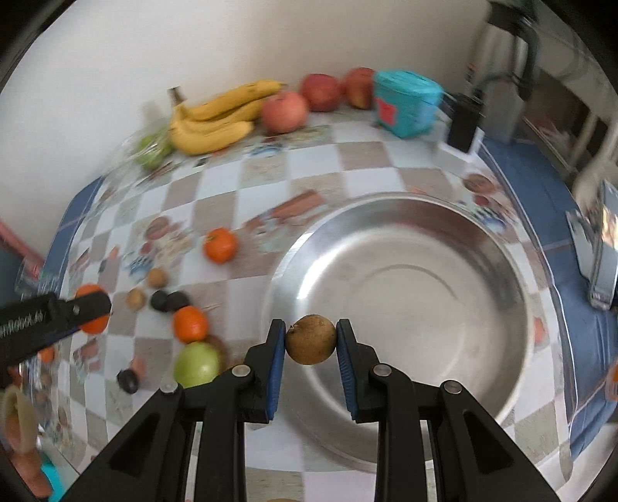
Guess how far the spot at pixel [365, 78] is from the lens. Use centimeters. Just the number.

28.8

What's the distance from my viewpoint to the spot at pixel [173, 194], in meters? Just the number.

0.311

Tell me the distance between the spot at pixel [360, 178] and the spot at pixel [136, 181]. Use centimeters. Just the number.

43.0

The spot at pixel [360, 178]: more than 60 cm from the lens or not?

Nope

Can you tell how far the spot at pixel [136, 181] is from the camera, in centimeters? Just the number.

36.9

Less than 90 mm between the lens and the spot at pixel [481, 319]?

Nope

